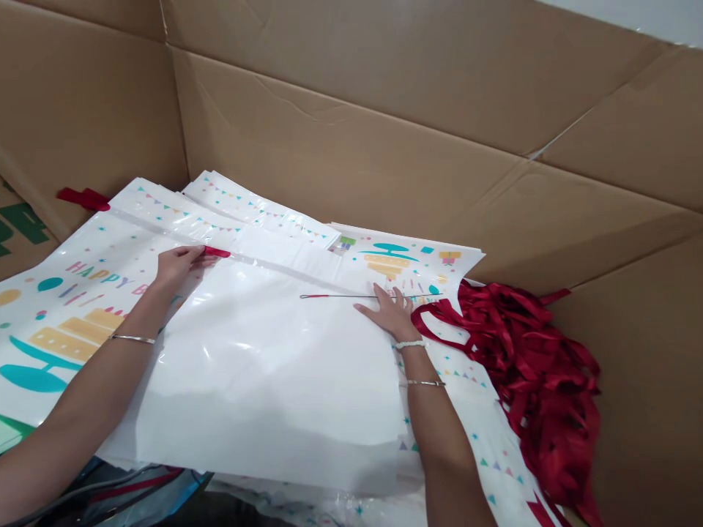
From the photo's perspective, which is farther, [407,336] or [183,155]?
[183,155]

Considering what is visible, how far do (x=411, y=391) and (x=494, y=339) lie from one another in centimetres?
28.5

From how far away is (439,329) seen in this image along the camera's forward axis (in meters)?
0.562

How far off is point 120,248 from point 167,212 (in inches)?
5.35

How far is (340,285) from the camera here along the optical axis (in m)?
0.550

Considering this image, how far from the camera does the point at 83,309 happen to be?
1.074 ft

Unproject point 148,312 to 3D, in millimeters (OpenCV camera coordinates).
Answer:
(-316, 102, 314)

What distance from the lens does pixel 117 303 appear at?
13.87 inches

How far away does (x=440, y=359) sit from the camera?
0.477 meters

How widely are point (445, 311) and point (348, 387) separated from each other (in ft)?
1.168

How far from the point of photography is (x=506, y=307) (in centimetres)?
63.8

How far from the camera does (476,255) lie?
2.066 ft

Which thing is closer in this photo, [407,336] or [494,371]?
[407,336]

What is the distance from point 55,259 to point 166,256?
214 mm

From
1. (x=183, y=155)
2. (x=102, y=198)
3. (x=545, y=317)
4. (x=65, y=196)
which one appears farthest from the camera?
(x=545, y=317)

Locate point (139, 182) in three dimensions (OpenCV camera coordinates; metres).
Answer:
(-0.439, -0.222, 0.420)

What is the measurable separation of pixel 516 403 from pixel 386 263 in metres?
0.460

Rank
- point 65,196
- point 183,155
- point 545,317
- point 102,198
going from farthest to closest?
point 545,317 → point 183,155 → point 102,198 → point 65,196

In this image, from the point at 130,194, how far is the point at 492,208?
756 millimetres

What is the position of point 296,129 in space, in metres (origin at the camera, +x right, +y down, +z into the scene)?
(-0.120, -0.373, 0.475)

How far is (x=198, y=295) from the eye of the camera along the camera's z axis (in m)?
0.385

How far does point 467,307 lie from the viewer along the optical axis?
0.643 m

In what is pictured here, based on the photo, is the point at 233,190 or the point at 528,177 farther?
the point at 233,190
